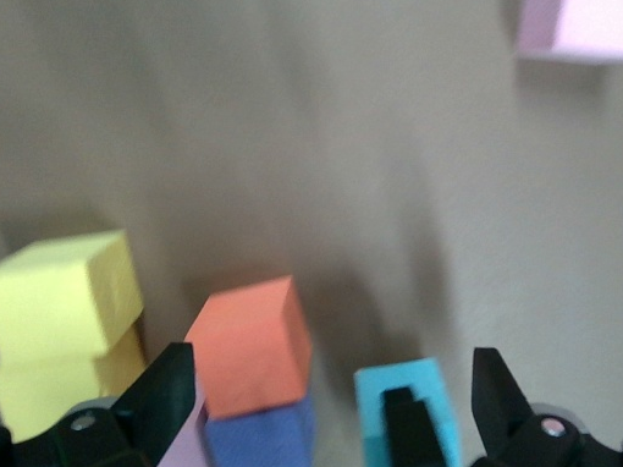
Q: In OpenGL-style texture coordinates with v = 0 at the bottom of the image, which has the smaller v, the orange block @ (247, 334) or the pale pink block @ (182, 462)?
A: the pale pink block
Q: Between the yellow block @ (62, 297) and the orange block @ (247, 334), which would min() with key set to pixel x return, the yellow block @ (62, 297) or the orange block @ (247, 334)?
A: the yellow block
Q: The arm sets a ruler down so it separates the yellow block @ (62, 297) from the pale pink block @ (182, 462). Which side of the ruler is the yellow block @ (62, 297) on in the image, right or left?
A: left
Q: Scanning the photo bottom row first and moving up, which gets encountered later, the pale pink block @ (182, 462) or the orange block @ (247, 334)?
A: the orange block
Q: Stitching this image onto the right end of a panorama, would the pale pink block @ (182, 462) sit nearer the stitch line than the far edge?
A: yes
